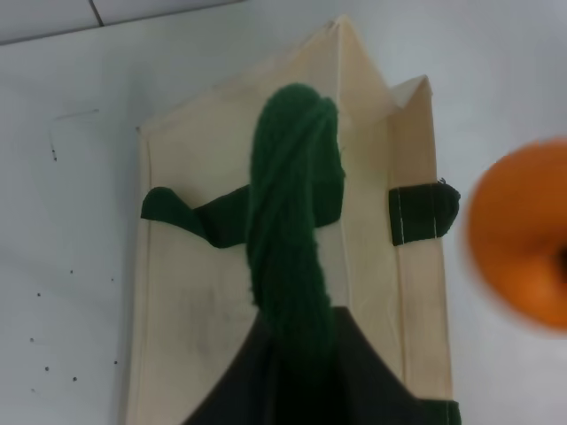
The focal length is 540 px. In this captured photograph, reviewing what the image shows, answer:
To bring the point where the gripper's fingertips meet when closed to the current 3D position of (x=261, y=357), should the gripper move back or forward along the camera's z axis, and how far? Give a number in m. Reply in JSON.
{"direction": "back", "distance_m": 0.027}

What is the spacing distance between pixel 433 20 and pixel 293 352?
0.458 m

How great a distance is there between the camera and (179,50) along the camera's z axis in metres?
0.468

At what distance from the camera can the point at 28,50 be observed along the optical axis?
45.6cm

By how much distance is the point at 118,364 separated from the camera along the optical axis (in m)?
0.421

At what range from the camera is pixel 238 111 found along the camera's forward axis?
39.9cm

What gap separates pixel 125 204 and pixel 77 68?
0.124m

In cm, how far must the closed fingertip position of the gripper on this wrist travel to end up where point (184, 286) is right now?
29.4

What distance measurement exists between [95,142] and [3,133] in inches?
2.86

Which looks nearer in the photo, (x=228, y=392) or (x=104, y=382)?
(x=228, y=392)

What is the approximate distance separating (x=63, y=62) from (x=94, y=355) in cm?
24.3

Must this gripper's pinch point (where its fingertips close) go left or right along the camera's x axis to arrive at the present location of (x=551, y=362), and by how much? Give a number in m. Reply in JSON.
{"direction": "right", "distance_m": 0.210}

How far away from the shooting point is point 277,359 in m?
0.097

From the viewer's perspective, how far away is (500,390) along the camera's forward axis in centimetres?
43.5

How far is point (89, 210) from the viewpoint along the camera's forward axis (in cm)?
43.7

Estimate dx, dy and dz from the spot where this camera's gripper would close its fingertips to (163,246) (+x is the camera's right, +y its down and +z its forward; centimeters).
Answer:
(-10.1, -0.6, 29.4)

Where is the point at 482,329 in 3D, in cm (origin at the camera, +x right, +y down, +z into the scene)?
(15.7, 9.3, 44.2)

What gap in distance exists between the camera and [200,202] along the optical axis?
0.406 metres

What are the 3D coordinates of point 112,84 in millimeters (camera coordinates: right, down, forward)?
(-150, -111, 457)

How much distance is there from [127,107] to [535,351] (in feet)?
1.290

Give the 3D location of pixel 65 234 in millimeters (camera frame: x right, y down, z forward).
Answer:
(-179, 14, 432)

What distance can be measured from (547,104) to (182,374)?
1.258ft

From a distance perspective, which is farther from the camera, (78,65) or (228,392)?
(78,65)

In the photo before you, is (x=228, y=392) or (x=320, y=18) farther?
(x=320, y=18)

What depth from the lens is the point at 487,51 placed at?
19.08 inches
